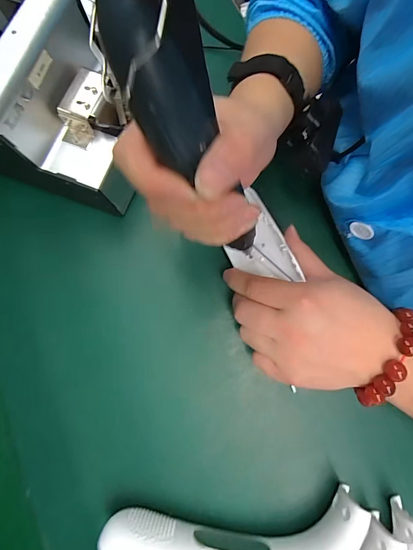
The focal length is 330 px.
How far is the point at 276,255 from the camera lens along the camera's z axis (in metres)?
0.304

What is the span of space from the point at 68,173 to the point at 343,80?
0.915ft

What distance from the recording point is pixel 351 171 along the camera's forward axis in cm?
29.6

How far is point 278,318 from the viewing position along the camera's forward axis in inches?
9.97

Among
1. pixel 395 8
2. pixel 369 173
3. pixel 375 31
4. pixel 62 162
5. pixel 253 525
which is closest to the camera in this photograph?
pixel 395 8

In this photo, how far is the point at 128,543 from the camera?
0.902 feet

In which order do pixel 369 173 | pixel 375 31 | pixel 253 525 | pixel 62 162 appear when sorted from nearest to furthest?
pixel 375 31, pixel 369 173, pixel 62 162, pixel 253 525

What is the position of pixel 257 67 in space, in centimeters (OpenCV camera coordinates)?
(4.1, -16.9, 23.2)

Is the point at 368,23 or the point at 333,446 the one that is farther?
the point at 333,446

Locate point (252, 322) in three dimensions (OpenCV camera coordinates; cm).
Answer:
(3.8, 3.0, 26.8)

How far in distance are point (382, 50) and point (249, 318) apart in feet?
0.716

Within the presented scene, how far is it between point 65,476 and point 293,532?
200 mm

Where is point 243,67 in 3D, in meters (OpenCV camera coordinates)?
(0.031, -0.173, 0.238)

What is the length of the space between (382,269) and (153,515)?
27.7cm

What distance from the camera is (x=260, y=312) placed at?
0.262m

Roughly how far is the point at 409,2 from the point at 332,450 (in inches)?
14.49

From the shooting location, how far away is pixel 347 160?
326 mm

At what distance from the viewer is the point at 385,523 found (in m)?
0.303

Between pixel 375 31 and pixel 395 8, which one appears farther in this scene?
pixel 375 31

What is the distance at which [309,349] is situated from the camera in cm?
24.7

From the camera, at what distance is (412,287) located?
0.265 m

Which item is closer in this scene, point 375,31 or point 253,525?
point 375,31

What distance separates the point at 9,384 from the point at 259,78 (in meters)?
0.356
